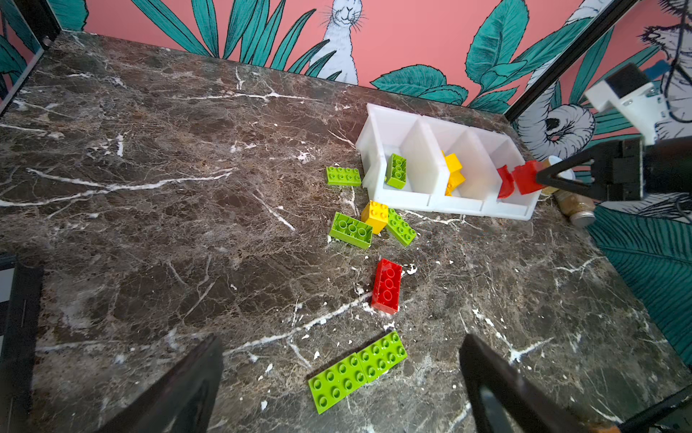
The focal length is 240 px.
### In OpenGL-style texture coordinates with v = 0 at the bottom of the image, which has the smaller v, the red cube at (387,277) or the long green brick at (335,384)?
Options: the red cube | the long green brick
the long green brick

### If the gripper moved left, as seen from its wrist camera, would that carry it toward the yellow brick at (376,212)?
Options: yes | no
no

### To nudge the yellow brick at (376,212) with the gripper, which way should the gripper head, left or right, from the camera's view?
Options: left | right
right

